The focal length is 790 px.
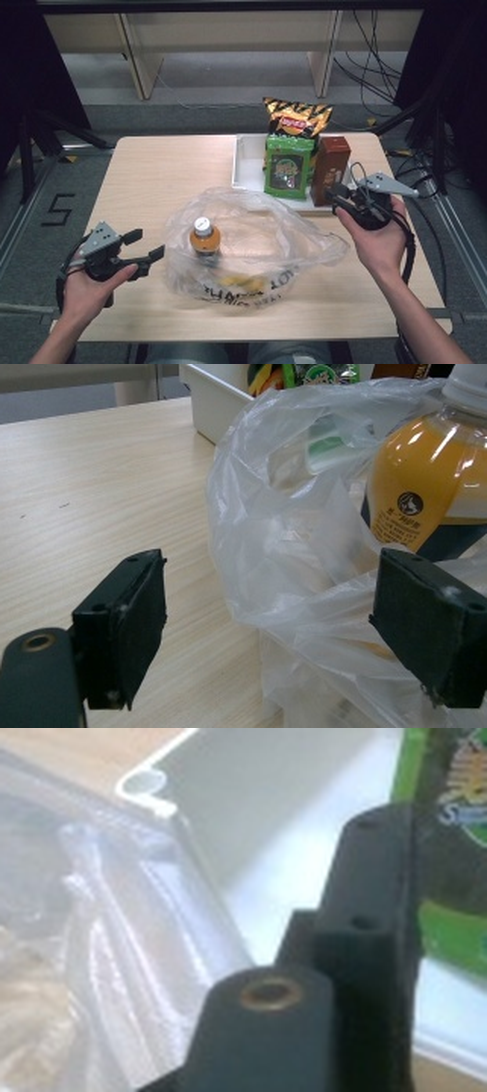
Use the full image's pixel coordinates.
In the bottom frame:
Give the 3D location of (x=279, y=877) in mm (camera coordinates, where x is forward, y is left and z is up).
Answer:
(377, -18, 15)

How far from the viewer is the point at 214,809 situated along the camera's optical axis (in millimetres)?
355

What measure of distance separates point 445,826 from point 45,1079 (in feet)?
0.587

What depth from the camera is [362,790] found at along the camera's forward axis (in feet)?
1.345

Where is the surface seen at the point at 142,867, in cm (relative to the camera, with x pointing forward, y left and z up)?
(22.7, 2.6, 1.2)

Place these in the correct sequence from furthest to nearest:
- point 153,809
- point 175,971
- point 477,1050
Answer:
point 153,809
point 477,1050
point 175,971

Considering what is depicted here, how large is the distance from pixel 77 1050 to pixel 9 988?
0.051m

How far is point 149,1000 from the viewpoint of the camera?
208 millimetres

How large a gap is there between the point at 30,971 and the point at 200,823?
96 millimetres

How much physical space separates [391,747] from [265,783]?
3.73 inches

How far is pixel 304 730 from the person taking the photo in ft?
1.271

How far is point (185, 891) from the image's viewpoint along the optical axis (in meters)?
0.223

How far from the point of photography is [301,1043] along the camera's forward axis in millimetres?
66

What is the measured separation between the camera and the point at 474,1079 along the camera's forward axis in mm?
254

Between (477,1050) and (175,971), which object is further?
(477,1050)

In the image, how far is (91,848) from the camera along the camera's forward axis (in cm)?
22.9

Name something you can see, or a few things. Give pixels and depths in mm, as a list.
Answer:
- tray (279, 762): 380 mm

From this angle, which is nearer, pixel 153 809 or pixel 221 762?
pixel 153 809
